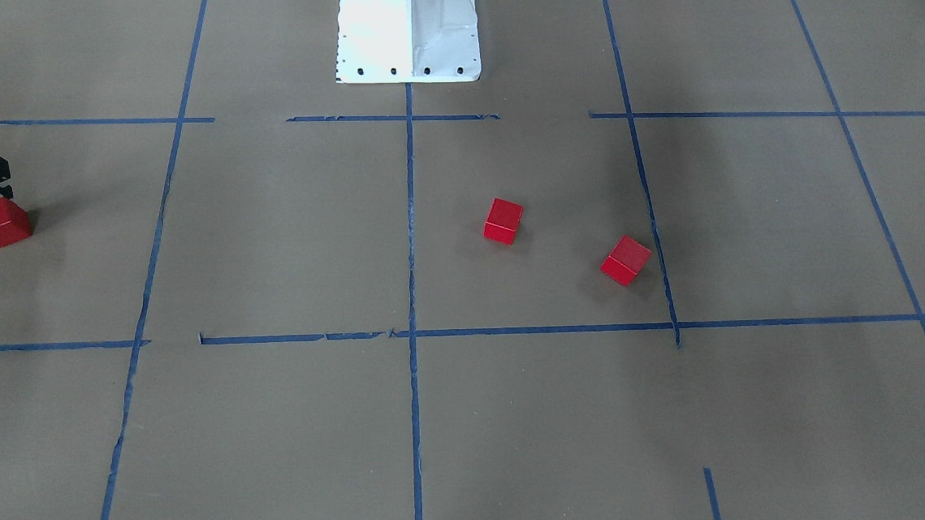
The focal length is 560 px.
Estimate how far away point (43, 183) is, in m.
0.917
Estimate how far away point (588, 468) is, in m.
0.768
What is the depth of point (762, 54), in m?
1.100
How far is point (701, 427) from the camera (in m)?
0.795
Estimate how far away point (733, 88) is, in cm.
106.1
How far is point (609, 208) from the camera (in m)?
0.942
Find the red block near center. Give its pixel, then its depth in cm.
(503, 222), 86.3 cm
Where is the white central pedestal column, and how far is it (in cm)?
(394, 25), 99.6 cm
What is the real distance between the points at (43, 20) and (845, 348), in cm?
150.4
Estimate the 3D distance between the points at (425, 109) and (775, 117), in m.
0.646
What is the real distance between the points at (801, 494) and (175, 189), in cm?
104.0
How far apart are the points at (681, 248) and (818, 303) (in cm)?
22.2
